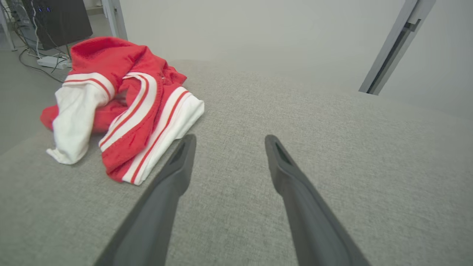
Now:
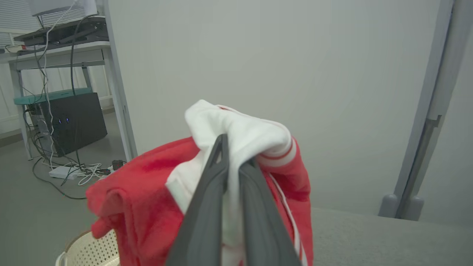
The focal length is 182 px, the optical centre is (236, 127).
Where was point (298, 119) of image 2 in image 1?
[289, 8]
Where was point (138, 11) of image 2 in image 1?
out of view
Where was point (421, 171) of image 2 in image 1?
[387, 77]
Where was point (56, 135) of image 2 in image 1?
[38, 23]
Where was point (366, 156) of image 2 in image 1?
[343, 55]
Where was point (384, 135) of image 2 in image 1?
[365, 34]
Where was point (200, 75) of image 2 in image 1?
out of view
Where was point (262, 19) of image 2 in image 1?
out of view
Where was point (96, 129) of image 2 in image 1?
[80, 25]
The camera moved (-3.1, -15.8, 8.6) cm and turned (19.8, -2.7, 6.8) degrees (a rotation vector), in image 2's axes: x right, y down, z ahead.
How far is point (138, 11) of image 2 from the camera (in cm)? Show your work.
Match in image 1: out of view, so can't triangulate
Depth by eye: about 60.4 cm
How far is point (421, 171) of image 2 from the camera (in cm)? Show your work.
Match in image 1: (387, 77)
Lens distortion: too large to triangulate
Depth by eye: about 52.1 cm
